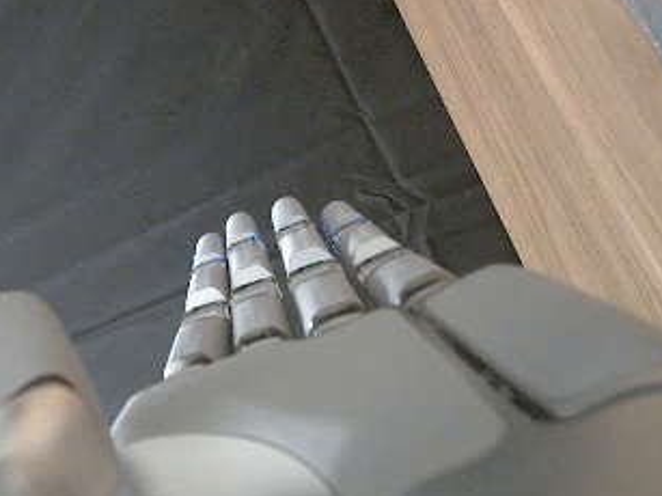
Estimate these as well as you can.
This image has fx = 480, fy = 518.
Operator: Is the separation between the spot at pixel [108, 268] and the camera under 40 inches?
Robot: yes
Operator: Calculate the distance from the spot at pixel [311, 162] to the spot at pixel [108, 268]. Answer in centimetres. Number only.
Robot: 27.2
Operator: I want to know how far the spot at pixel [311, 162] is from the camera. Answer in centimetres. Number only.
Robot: 57.0
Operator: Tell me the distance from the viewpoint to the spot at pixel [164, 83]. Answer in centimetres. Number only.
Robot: 61.2
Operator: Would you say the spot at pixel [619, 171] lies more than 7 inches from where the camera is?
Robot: yes
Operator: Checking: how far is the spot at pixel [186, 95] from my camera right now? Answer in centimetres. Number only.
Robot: 60.4
